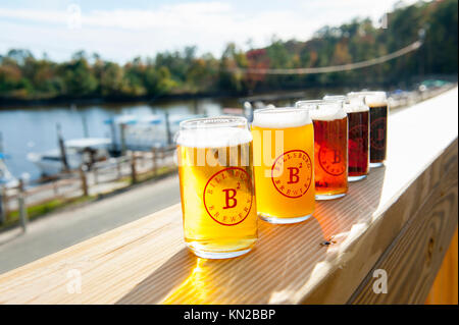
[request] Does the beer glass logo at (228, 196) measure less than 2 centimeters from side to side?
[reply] No
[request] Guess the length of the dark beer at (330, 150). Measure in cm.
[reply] I make the dark beer at (330, 150) about 8.5 centimeters.
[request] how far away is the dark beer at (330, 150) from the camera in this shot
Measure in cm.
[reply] The camera is 52.7 centimeters from the dark beer at (330, 150).
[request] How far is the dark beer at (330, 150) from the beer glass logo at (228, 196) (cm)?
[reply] Around 14.5 centimeters.
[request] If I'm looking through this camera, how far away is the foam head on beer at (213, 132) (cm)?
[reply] The depth is 42.4 centimeters.
